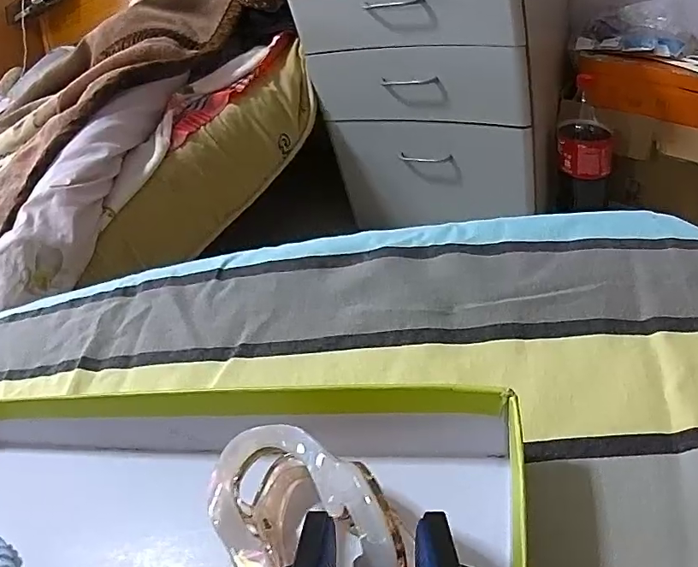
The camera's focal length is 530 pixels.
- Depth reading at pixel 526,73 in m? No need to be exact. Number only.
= 0.74
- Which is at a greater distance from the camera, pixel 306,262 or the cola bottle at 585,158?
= cola bottle at 585,158
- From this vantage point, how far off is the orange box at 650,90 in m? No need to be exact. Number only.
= 0.82
